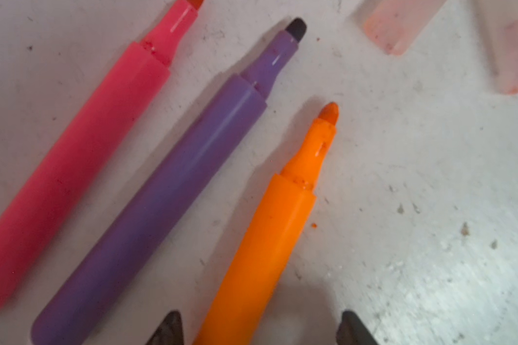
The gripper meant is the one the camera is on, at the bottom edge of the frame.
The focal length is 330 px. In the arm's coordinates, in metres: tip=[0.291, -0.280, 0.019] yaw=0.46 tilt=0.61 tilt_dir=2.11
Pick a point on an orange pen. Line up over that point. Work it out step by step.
Orange pen: pixel (270, 234)
Spot straight below the gripper: (258, 335)
Error right in the image ≈ 0.004 m
Error up in the image ≈ 0.027 m
Image right, in the arm's axes = (cos(yaw), sin(yaw)) = (cos(0.46), sin(0.46)) = (0.896, 0.444)
Image up, in the arm's axes = (-sin(yaw), cos(yaw)) = (-0.444, 0.896)
Move = error right × image right + error up × image up = 0.004 × (0.896, 0.444) + 0.027 × (-0.444, 0.896) = (-0.008, 0.026) m
New position = tip + move = (0.291, -0.280) + (-0.008, 0.026) = (0.283, -0.254) m
Length of the move = √((-0.008)² + 0.026²) = 0.027 m
Lined up before moving (within 0.02 m)? 0.027 ≥ 0.02, so no
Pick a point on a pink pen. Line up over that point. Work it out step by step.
Pink pen: pixel (63, 185)
Spot straight below the gripper: (258, 335)
Error right in the image ≈ -0.059 m
Error up in the image ≈ 0.040 m
Image right, in the arm's axes = (cos(yaw), sin(yaw)) = (cos(0.46), sin(0.46)) = (0.896, 0.444)
Image up, in the arm's axes = (-sin(yaw), cos(yaw)) = (-0.444, 0.896)
Move = error right × image right + error up × image up = -0.059 × (0.896, 0.444) + 0.040 × (-0.444, 0.896) = (-0.071, 0.010) m
New position = tip + move = (0.291, -0.280) + (-0.071, 0.010) = (0.220, -0.270) m
Length of the move = √((-0.071)² + 0.010²) = 0.072 m
Lined up before moving (within 0.02 m)? 0.072 ≥ 0.02, so no
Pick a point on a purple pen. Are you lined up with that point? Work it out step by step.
Purple pen: pixel (153, 195)
Spot straight below the gripper: (258, 335)
Error right in the image ≈ -0.031 m
Error up in the image ≈ 0.037 m
Image right, in the arm's axes = (cos(yaw), sin(yaw)) = (cos(0.46), sin(0.46)) = (0.896, 0.444)
Image up, in the arm's axes = (-sin(yaw), cos(yaw)) = (-0.444, 0.896)
Move = error right × image right + error up × image up = -0.031 × (0.896, 0.444) + 0.037 × (-0.444, 0.896) = (-0.044, 0.019) m
New position = tip + move = (0.291, -0.280) + (-0.044, 0.019) = (0.247, -0.261) m
Length of the move = √((-0.044)² + 0.019²) = 0.048 m
Lined up (within 0.02 m)? 0.048 ≥ 0.02, so no
